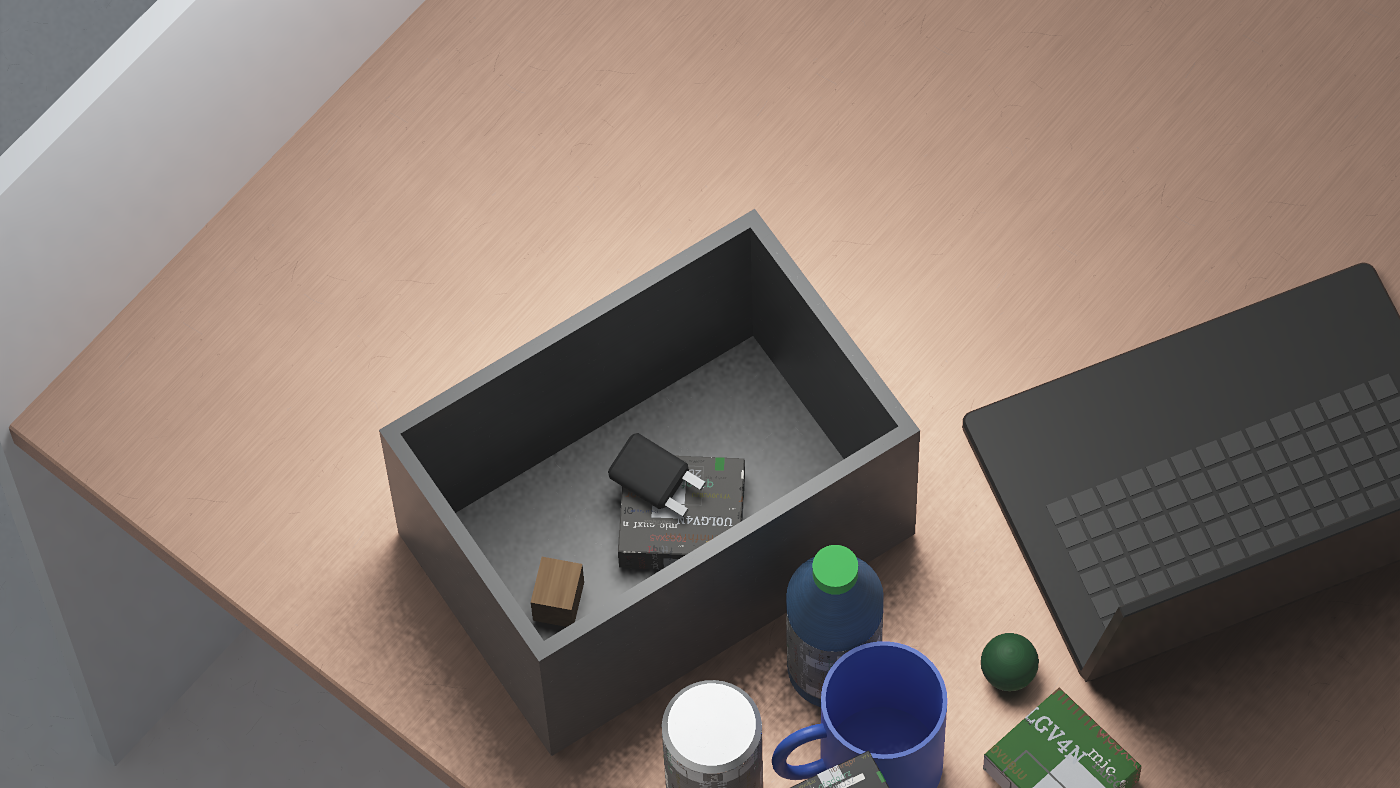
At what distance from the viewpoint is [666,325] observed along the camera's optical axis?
336.2 cm

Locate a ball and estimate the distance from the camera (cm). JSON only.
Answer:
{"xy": [1009, 662], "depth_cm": 331.4}

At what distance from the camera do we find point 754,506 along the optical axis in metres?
3.407

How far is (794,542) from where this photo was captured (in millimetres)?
3276

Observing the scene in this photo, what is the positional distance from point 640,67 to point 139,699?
0.762 metres

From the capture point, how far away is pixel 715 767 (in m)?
3.197

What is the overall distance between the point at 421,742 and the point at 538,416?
23.7cm

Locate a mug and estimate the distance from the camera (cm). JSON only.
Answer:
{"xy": [877, 717], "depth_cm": 333.5}

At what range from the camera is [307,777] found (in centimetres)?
401.8

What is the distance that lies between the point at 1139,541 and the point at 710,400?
31.9 cm

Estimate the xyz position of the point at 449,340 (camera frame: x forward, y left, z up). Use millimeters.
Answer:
(3470, 178, 38)

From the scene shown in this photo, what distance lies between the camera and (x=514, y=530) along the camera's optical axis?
340.2cm

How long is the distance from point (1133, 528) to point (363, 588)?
0.536 m

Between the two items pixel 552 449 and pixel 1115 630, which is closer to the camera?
pixel 1115 630

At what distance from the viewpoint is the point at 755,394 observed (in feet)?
11.299

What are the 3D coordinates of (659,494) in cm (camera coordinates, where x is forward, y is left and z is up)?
(336.2, 2.8, -6.9)

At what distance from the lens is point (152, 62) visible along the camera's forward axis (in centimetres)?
328.3
